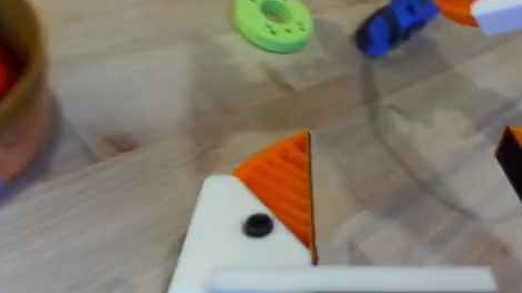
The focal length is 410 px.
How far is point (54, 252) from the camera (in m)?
0.27
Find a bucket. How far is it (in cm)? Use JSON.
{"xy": [16, 127], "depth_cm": 22.7}
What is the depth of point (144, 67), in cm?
36.9
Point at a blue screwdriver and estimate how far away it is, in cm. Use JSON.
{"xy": [398, 20], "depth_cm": 50.5}
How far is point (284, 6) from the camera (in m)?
0.46
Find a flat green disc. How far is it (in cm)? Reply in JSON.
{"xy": [274, 16], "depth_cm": 47.0}
